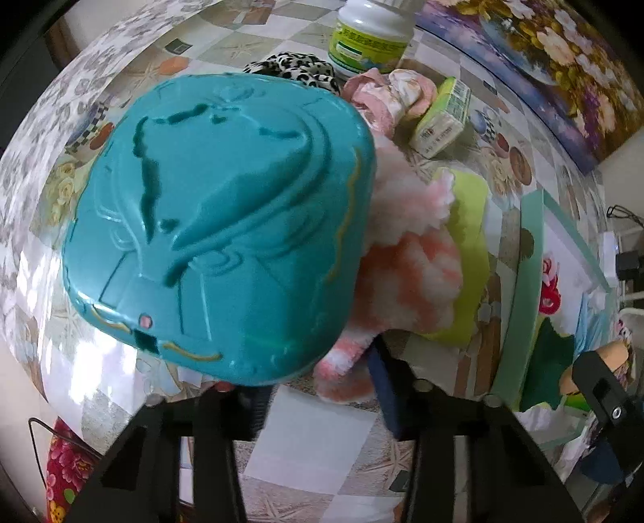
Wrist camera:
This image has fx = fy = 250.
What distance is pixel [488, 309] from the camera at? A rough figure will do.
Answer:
15 cm
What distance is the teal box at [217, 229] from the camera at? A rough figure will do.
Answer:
4 cm
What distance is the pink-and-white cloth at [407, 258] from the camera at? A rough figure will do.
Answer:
8 cm
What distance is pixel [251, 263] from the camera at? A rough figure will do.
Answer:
4 cm
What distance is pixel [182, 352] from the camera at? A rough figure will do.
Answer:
4 cm
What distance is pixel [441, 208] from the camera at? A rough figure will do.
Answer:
9 cm
